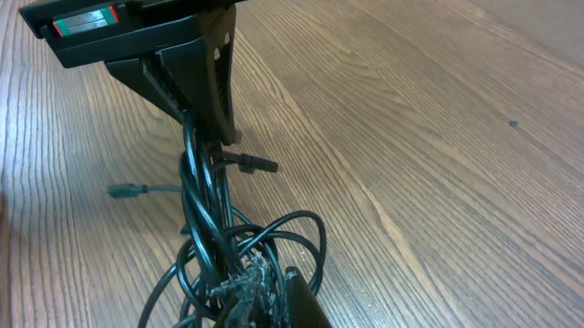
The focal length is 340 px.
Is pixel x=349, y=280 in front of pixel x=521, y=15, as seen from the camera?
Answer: Yes
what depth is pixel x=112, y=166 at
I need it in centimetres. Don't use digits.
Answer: Thirty-eight centimetres
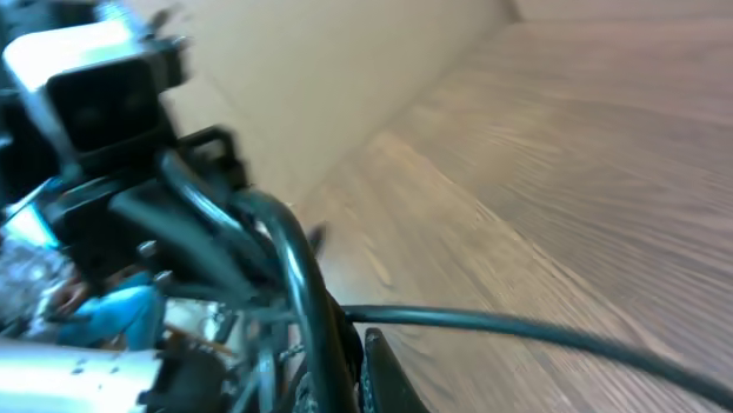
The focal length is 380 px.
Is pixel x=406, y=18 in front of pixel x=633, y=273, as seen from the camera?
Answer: No
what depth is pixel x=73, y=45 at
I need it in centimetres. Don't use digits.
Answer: Fourteen centimetres
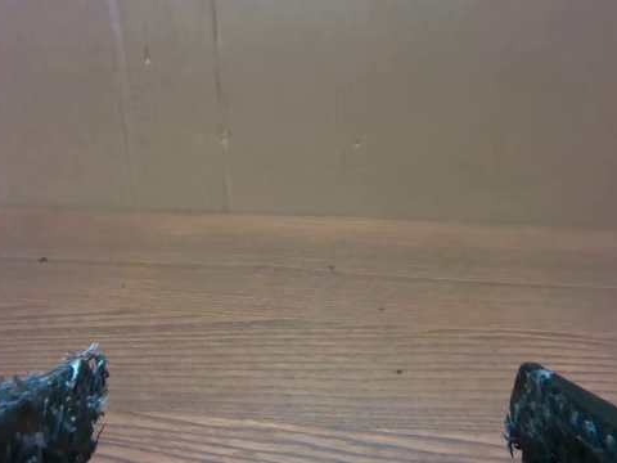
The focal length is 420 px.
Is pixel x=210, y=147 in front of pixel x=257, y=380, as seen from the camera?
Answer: No
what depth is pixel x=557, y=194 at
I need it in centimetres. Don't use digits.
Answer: Sixty centimetres
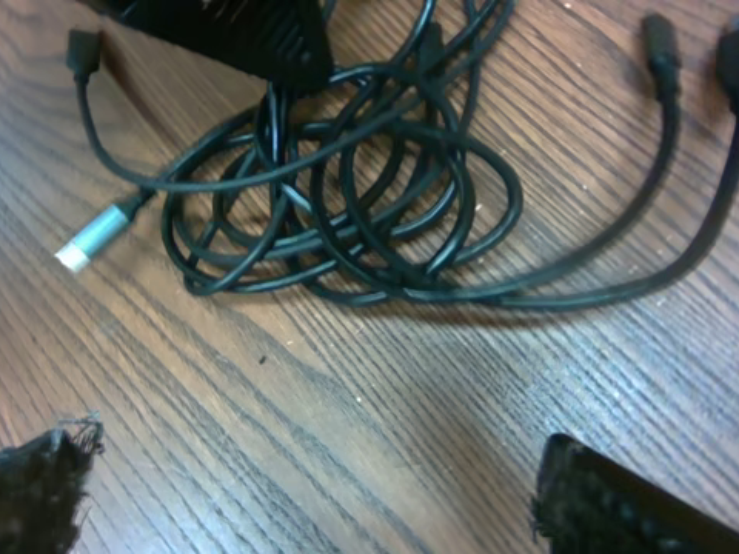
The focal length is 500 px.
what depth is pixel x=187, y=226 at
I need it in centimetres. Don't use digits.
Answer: Twenty centimetres
